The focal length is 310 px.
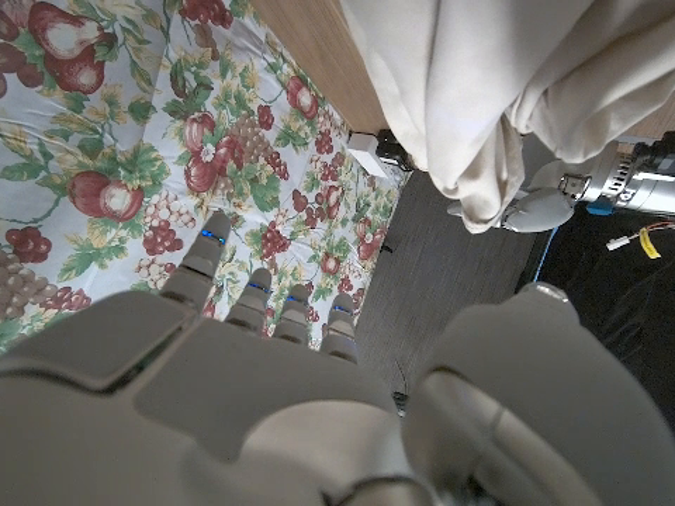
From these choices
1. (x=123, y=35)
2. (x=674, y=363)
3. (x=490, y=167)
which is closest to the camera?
(x=490, y=167)

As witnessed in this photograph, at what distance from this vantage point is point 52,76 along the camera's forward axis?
1.278 ft

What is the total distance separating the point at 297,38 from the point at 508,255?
1535mm

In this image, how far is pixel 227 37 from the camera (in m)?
0.52

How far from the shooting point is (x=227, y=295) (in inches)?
25.62

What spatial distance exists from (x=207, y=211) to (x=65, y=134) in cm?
22.0

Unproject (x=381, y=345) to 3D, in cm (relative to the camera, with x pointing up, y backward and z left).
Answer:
(-50.9, -184.8, -26.3)

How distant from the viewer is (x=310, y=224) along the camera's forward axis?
792 millimetres

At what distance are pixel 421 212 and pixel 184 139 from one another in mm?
1563

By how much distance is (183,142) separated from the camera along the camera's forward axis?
19.61 inches

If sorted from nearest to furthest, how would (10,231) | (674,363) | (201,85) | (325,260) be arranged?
(10,231) < (201,85) < (325,260) < (674,363)

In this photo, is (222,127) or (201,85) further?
(222,127)

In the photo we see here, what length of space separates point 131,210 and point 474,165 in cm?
48.8

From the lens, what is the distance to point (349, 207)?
2.985 ft

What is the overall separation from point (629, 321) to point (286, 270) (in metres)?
0.96

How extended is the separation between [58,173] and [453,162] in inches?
19.23

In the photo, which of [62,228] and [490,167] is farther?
[62,228]

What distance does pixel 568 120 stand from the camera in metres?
0.12

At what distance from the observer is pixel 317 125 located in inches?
28.79

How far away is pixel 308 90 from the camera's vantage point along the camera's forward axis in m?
0.68

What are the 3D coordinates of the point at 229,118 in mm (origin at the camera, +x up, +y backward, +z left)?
(220, -559, 192)

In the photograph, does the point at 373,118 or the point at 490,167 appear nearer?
the point at 490,167

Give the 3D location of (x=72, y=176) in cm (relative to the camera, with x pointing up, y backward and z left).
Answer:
(9.2, -40.9, 34.7)
